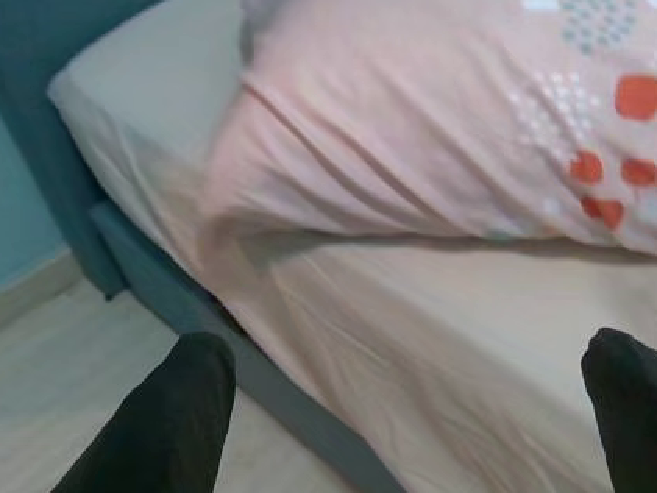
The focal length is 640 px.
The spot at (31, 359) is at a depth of 97.1 centimetres.
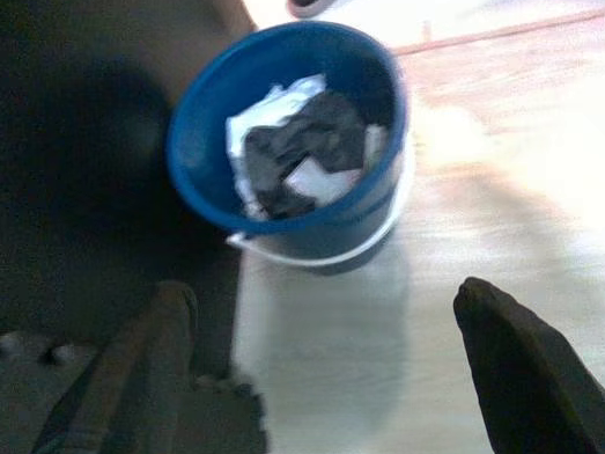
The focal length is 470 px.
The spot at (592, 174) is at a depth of 68.5 centimetres.
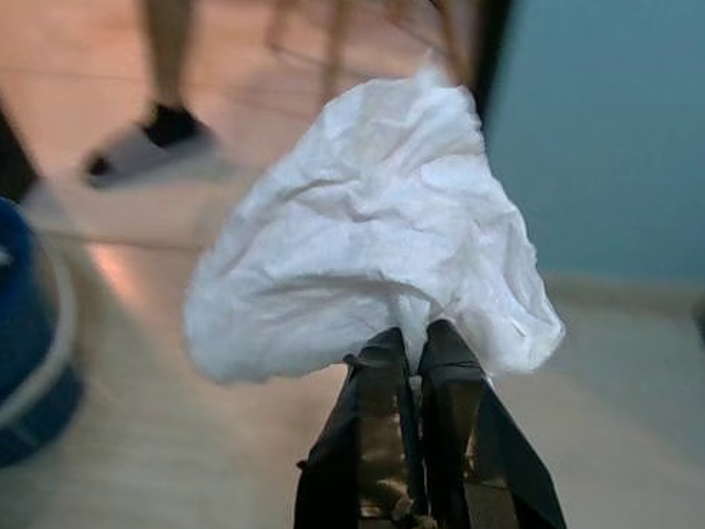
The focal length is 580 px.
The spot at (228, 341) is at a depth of 12.2 centimetres.
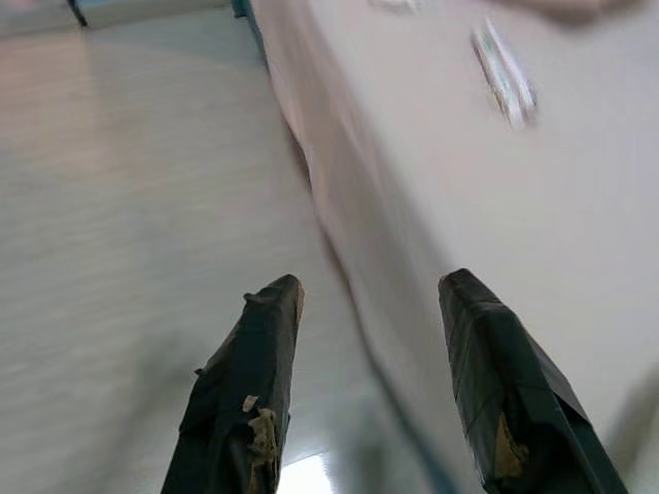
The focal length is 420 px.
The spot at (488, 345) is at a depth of 7.3 centimetres.
